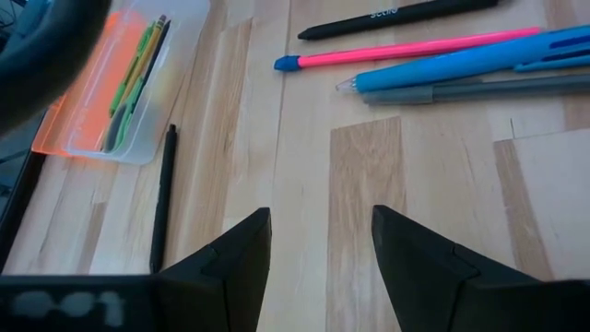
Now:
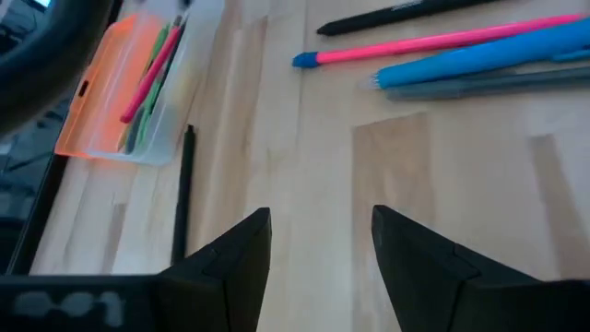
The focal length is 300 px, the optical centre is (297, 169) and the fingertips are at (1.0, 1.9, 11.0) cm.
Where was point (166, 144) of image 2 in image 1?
[148, 142]
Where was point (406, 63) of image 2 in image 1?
[382, 69]
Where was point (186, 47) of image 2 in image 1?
[170, 46]
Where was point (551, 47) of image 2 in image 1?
[514, 58]
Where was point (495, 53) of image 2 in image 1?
[464, 62]
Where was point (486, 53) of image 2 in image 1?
[455, 61]
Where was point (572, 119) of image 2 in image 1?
[531, 125]
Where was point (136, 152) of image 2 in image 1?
[117, 151]
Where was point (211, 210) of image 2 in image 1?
[191, 210]
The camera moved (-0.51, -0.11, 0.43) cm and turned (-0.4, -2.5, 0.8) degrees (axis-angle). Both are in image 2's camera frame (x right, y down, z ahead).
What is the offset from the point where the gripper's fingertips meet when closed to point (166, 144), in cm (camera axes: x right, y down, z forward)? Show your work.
In image 1: (148, 142)
Lens distortion: small
With the camera's turn undone = (148, 142) rotated by (0.4, 2.5, -0.8) degrees = (164, 142)
Parallax in x = 164 − 166 = -2 px, too small to triangulate
Depth ≈ 29.4 cm
Right of the camera = (x − centre x) × depth ÷ focal length = (166 − 297) × 29.4 ÷ 300 = -12.8 cm
Down from the camera = (y − centre y) × depth ÷ focal length = (144 − 169) × 29.4 ÷ 300 = -2.5 cm
From the fingertips = (right, down, depth) − fingertips = (-12.8, -2.5, 29.4) − (1.0, 1.9, 11.0) = (-13.8, -4.4, 18.4) cm
Would the fingertips close on that exact spot? no
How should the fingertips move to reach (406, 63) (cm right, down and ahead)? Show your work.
In image 1: (382, 69)
Lens distortion: small
With the camera's turn undone = (382, 69) rotated by (0.4, 2.5, -0.8) degrees = (395, 64)
Parallax in x = 395 − 406 = -11 px
Pixels from centre = 395 − 297 = 98 px
Depth = (focal length × move right − pixels from centre × move ahead) ÷ parallax = (300 × (-0.51) − 98 × 0.43) ÷ (-11) = (-153 − 42.14) ÷ (-11) = -195.14 ÷ (-11) = 17.7 cm
Right of the camera = (x − centre x) × depth ÷ focal length = (406 − 297) × 17.7 ÷ 300 = 6.4 cm
Down from the camera = (y − centre y) × depth ÷ focal length = (63 − 169) × 17.7 ÷ 300 = -6.3 cm
From the fingertips = (right, down, depth) − fingertips = (6.4, -6.3, 17.7) − (1.0, 1.9, 11.0) = (5.4, -8.2, 6.7) cm
Would the fingertips close on that exact spot? no
